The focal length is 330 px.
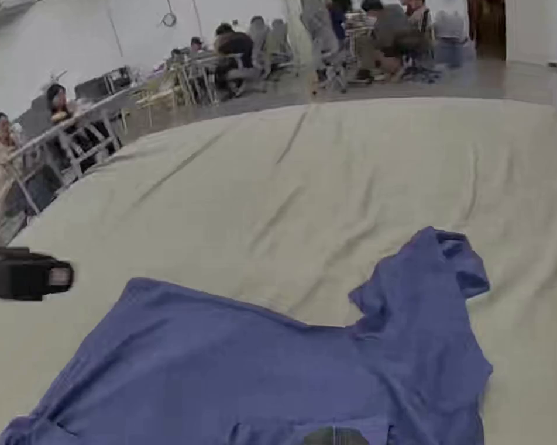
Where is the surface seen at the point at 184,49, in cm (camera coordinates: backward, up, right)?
(-640.5, 368.3, -206.0)

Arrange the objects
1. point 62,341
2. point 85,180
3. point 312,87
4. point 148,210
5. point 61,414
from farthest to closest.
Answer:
point 312,87 > point 85,180 > point 148,210 > point 62,341 > point 61,414

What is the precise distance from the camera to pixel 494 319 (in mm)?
301

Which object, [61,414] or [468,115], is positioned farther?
[468,115]

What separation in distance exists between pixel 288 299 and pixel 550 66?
7.711 metres

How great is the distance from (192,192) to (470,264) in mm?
635

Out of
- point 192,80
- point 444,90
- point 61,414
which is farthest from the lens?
point 192,80

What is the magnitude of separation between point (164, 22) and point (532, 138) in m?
8.470

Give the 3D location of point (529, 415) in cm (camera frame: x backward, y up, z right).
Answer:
(-20.2, -16.6, 22.3)

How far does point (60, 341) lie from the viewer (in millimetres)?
473

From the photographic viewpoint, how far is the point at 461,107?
0.973 metres

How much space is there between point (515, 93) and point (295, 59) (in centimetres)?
403.0

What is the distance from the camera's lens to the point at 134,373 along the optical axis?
1.201ft

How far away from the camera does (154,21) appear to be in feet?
22.797

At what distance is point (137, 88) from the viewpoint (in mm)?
2312

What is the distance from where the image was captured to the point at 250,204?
26.13 inches

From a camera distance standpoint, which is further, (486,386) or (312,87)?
(312,87)

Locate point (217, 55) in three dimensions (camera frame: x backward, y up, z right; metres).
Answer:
(-4.616, 2.494, -0.953)

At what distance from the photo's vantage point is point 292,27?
6320mm

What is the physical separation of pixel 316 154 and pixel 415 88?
347.4cm

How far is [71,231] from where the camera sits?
2.824 feet

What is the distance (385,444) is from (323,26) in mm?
3937

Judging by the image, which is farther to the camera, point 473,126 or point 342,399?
point 473,126
